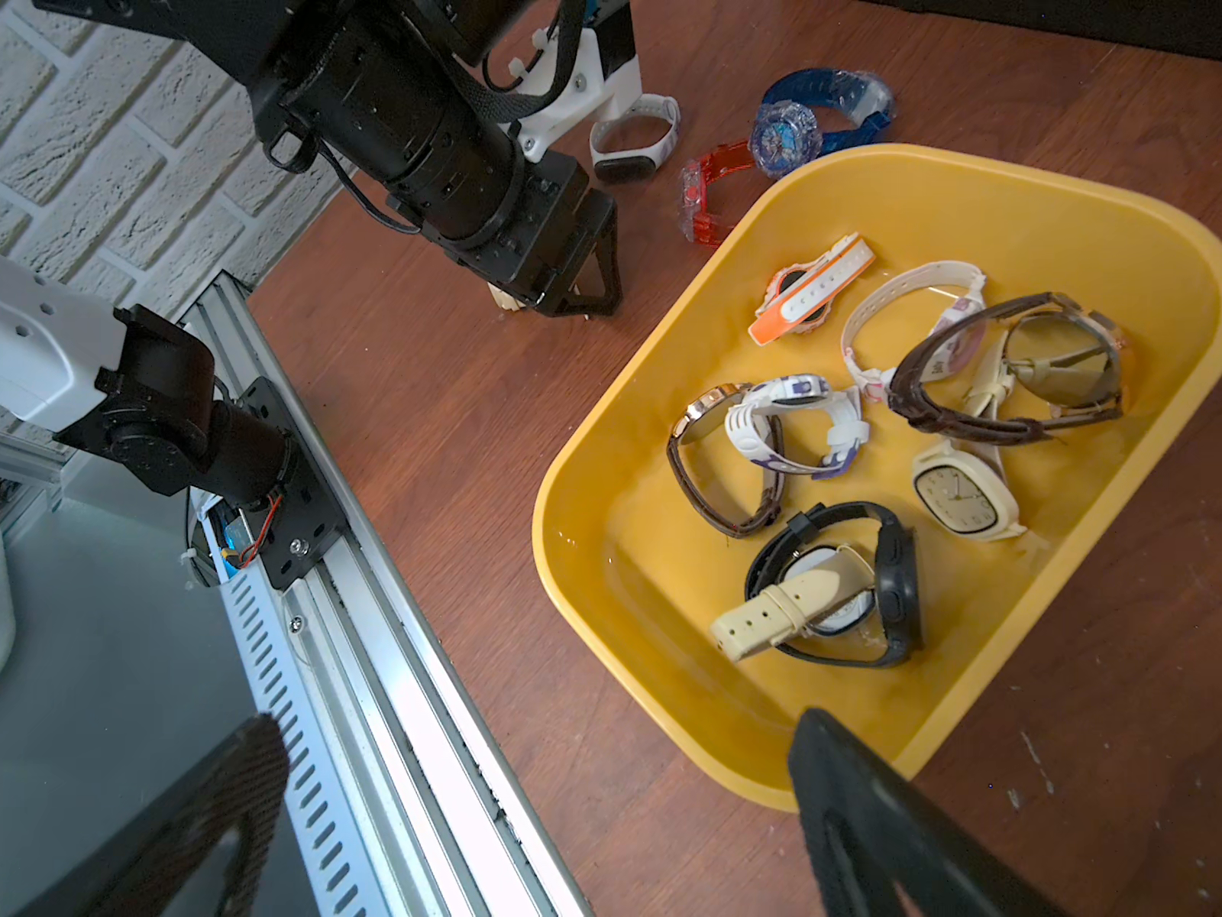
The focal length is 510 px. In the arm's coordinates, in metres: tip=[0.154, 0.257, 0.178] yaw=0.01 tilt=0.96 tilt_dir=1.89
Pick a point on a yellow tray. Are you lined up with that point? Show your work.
Yellow tray: pixel (638, 571)
Going straight down, the gripper lands at: (666, 729)
Gap right in the picture ≈ -0.021 m
Gap up in the picture ≈ 0.067 m
Picture right, in the arm's axes = (cos(yaw), sin(yaw)) = (cos(0.01), sin(0.01)) = (1.000, 0.010)
Picture up, in the arm's axes = (-sin(yaw), cos(yaw)) = (-0.010, 1.000)
Move = gap right × picture right + gap up × picture up = -0.021 × (1.000, 0.010) + 0.067 × (-0.010, 1.000) = (-0.022, 0.067) m
Goal = tip + move = (0.154, 0.257) + (-0.022, 0.067) = (0.132, 0.324) m
Length of the move = √((-0.022)² + 0.067²) = 0.071 m
Lined up (within 0.02 m)? 0.071 ≥ 0.02, so no
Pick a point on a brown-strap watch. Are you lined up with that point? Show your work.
Brown-strap watch: pixel (705, 415)
Going straight down, the gripper lands at: (666, 729)
Gap right in the picture ≈ 0.024 m
Gap up in the picture ≈ 0.131 m
Picture right, in the arm's axes = (cos(yaw), sin(yaw)) = (cos(0.01), sin(0.01)) = (1.000, 0.010)
Picture up, in the arm's axes = (-sin(yaw), cos(yaw)) = (-0.010, 1.000)
Move = gap right × picture right + gap up × picture up = 0.024 × (1.000, 0.010) + 0.131 × (-0.010, 1.000) = (0.023, 0.131) m
Goal = tip + move = (0.154, 0.257) + (0.023, 0.131) = (0.177, 0.388) m
Length of the move = √(0.023² + 0.131²) = 0.133 m
Lined up (within 0.02 m)? 0.133 ≥ 0.02, so no
